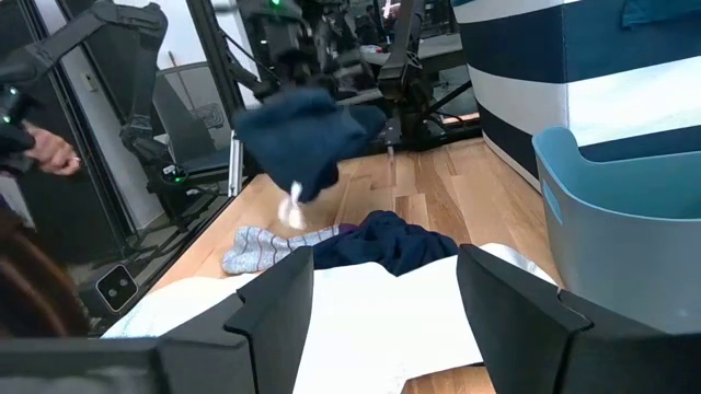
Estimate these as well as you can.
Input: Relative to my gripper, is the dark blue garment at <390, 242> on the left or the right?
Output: right
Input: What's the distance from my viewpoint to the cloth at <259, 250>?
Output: 456 mm
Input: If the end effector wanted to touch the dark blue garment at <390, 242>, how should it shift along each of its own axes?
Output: right 22 mm, then down 98 mm, then forward 198 mm
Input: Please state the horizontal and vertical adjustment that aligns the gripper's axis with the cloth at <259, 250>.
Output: left 135 mm, then down 167 mm
